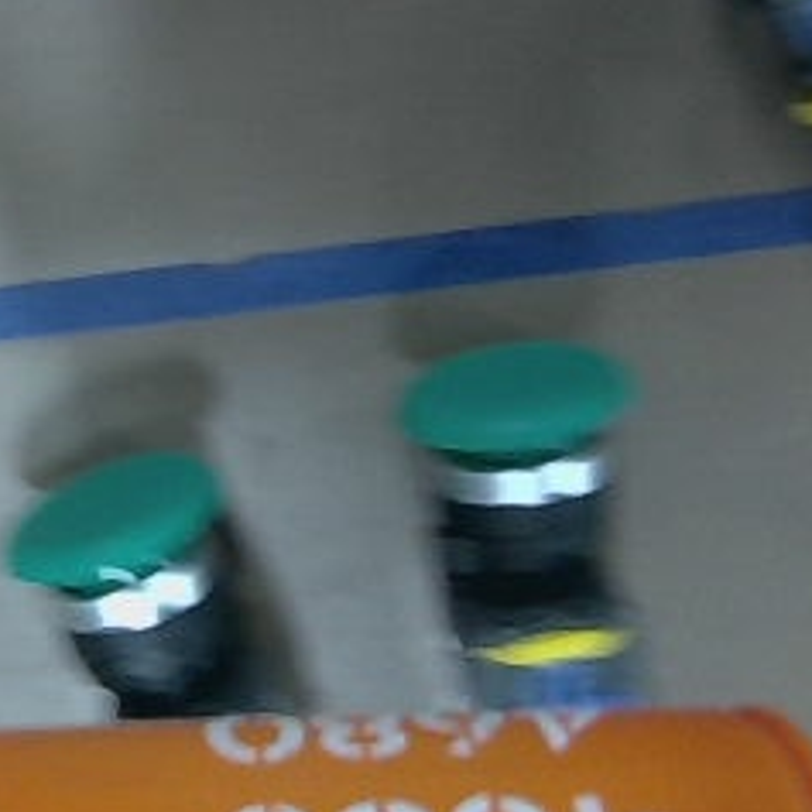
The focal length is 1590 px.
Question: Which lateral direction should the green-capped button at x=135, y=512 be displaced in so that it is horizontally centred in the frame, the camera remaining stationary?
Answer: right

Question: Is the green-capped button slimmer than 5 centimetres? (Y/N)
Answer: Y.

